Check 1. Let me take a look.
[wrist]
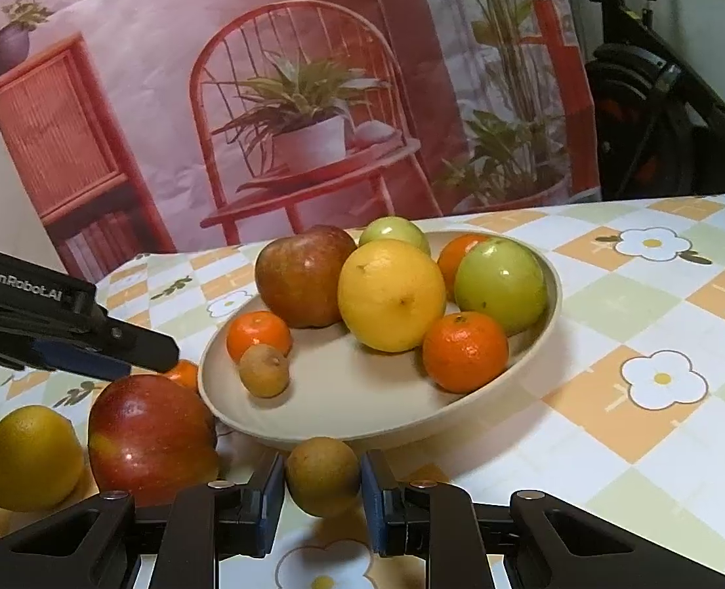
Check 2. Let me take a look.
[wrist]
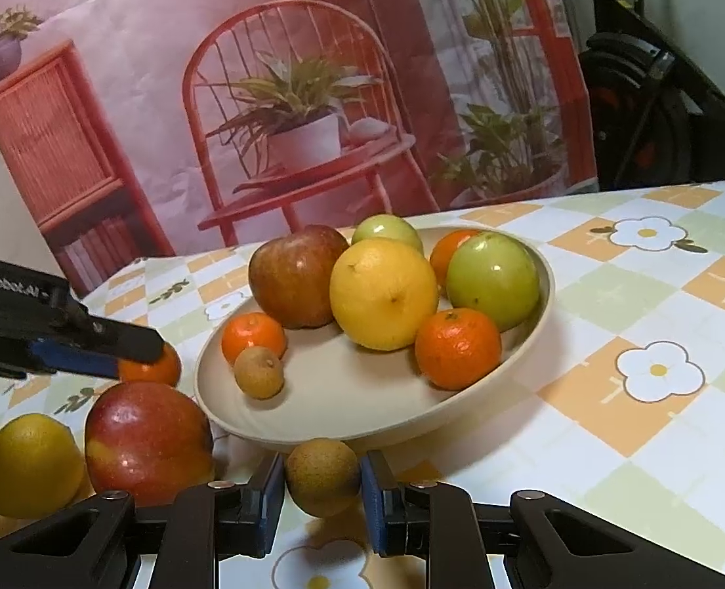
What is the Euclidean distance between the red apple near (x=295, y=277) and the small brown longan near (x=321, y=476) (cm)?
That's roughly 16.5 centimeters.
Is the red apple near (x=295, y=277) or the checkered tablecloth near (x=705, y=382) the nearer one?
The checkered tablecloth, by the look of it.
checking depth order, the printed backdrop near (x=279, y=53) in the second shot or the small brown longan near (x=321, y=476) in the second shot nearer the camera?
The small brown longan.
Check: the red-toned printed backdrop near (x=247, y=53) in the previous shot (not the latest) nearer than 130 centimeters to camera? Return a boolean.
true
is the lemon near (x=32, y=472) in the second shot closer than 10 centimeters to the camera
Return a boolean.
false
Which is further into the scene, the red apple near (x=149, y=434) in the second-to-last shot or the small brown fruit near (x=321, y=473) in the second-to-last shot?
The red apple, by depth.
